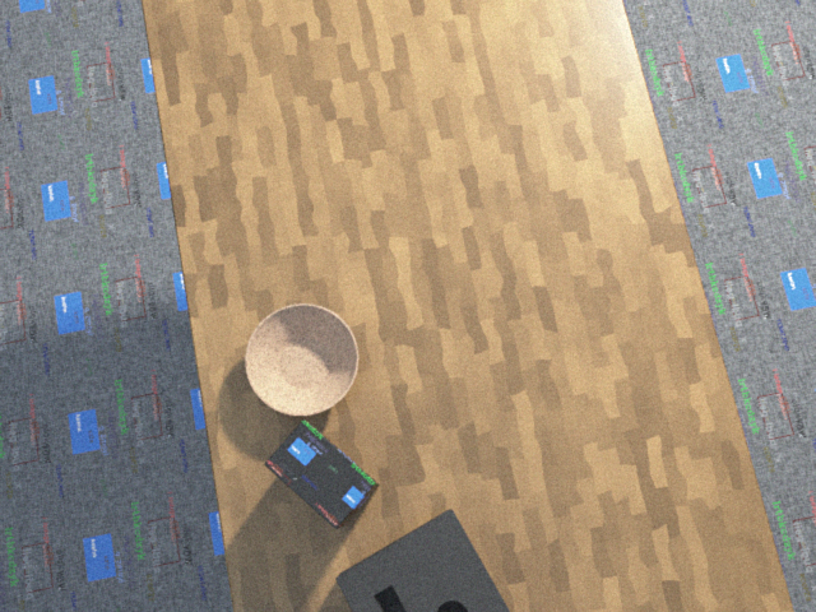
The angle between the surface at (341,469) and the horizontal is 0 degrees.
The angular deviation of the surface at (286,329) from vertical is 48 degrees.
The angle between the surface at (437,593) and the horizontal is 0 degrees.
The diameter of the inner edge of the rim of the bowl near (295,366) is 10.8 cm.
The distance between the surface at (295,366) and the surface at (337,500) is 18.0 cm.
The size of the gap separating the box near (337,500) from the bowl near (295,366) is 1.2 cm.
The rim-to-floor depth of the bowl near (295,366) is 2.8 cm.
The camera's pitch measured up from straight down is 12 degrees.
